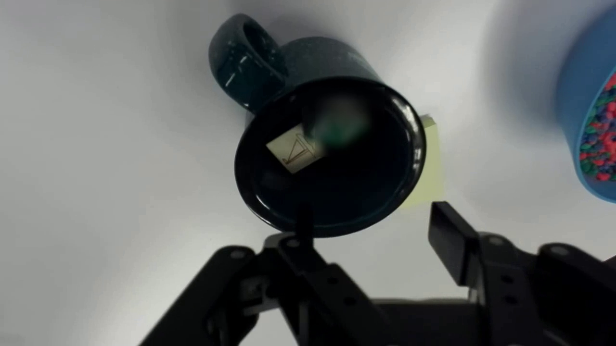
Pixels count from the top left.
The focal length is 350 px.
The top cube at x=292, y=150 lies at a distance from the surface at x=544, y=113 of about 226 mm.
Measured in 3D, the distance from the blue bowl at x=575, y=98 to the black cup at x=346, y=192 is 175 mm.
The distance of the surface at x=429, y=308 from the surface at x=517, y=288 is about 23 mm.
The distance between the lens and the surface at x=517, y=288 is 92 mm.
Seen from the camera, the blue bowl at x=575, y=98 lies at a depth of 247 mm.
